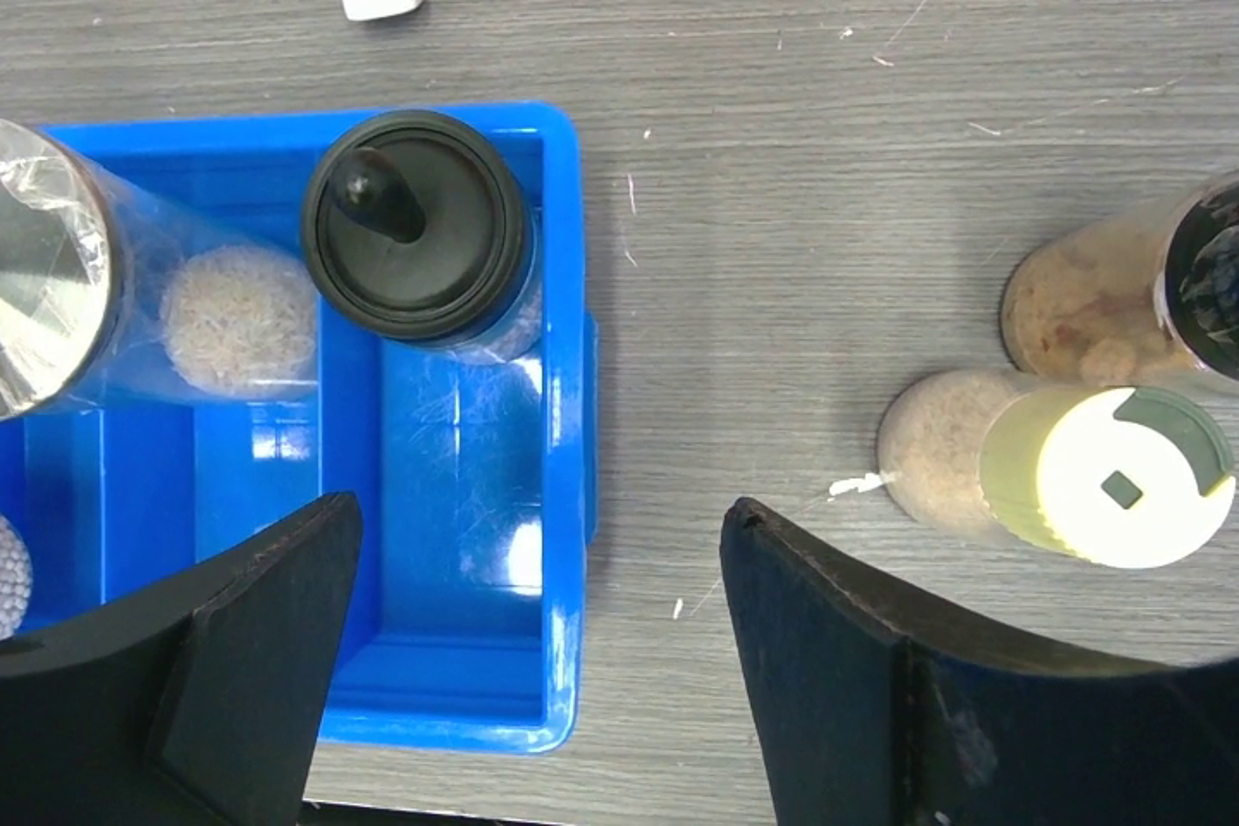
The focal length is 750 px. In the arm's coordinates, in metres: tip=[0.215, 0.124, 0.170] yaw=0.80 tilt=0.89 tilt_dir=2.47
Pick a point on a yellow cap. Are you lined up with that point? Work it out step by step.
Yellow cap: pixel (1107, 480)
Where the gripper would land, going straight down: (570, 484)
Offset right in the image ≈ 0.139 m
Offset up in the image ≈ 0.003 m
Image right, in the arm's axes = (cos(yaw), sin(yaw)) = (cos(0.80), sin(0.80)) = (0.697, 0.717)
Image up, in the arm's axes = (-sin(yaw), cos(yaw)) = (-0.717, 0.697)
Move = offset right × image right + offset up × image up = 0.139 × (0.697, 0.717) + 0.003 × (-0.717, 0.697) = (0.095, 0.102) m
Target = tip + move = (0.215, 0.124) + (0.095, 0.102) = (0.310, 0.226) m
Distance to move = √(0.095² + 0.102²) = 0.139 m
Lined up (within 0.02 m)? 0.139 ≥ 0.02, so no
